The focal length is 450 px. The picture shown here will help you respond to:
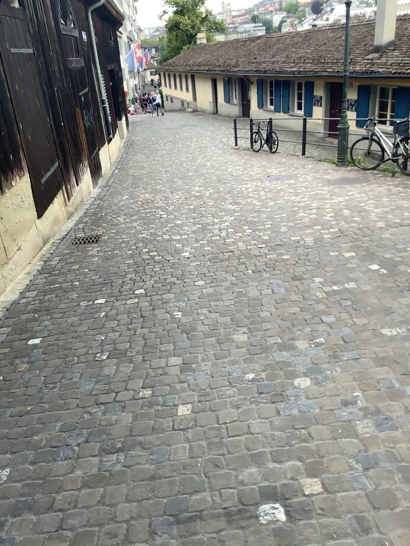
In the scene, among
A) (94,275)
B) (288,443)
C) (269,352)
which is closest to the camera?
(288,443)

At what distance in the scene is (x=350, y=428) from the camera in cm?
206

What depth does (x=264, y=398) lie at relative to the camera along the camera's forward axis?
92.6 inches

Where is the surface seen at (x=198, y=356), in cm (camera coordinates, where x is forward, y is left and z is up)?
(287, 3, -57)

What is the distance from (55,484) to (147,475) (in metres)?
0.40

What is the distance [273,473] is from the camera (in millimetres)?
1870

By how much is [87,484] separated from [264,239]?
3432 mm

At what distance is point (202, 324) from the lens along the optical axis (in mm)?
3303

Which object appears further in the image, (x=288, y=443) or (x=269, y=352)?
(x=269, y=352)

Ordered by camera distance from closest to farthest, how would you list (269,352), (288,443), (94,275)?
(288,443), (269,352), (94,275)

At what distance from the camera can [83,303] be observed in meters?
3.92

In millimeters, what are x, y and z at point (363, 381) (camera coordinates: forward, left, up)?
(2385, -837, -605)

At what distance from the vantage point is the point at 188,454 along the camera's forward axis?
80.3 inches

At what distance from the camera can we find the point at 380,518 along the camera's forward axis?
1.61 meters

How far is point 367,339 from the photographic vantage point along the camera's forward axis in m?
2.80

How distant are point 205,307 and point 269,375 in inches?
43.8

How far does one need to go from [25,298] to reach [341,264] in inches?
114

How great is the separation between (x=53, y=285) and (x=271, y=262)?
6.94 feet

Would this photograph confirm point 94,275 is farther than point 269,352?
Yes

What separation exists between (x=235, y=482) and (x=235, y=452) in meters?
0.17

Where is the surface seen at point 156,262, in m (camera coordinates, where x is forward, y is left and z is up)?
(4.73, 0.50, 0.05)

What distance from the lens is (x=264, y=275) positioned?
4.03 meters
